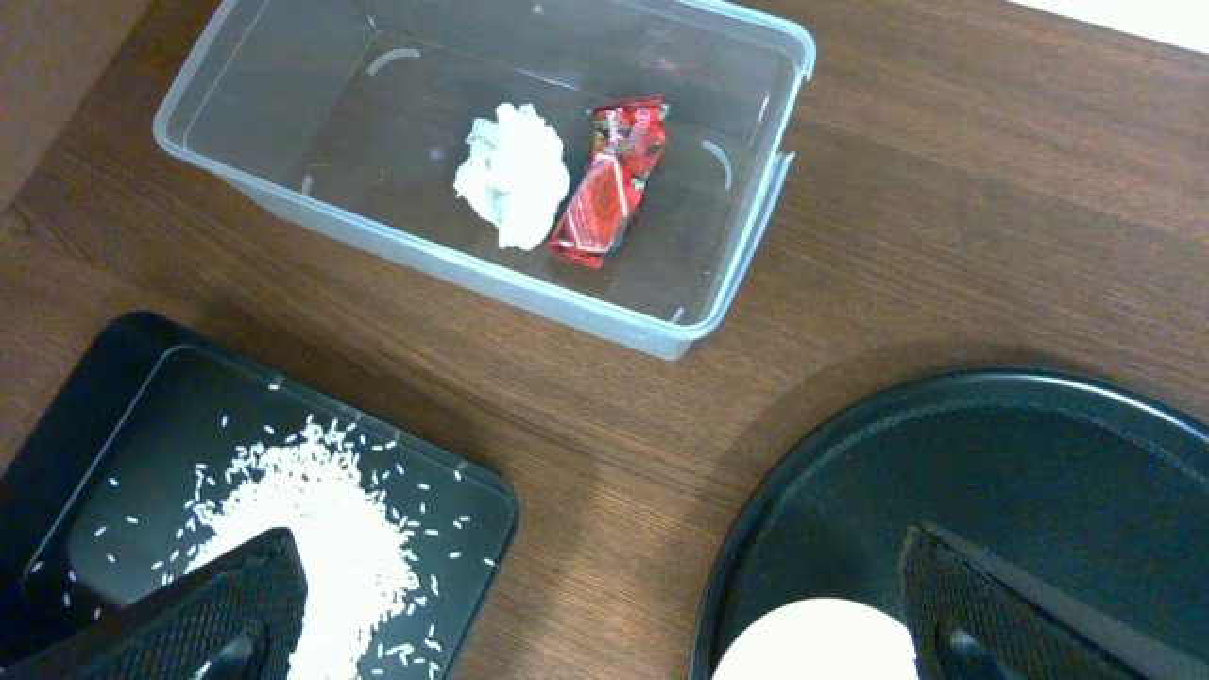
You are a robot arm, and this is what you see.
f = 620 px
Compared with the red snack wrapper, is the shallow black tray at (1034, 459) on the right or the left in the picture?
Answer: right
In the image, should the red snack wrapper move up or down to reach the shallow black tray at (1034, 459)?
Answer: down
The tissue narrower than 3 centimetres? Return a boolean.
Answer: False
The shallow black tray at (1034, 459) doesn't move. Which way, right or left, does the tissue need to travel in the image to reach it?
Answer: right
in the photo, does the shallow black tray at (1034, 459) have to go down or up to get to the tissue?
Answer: up
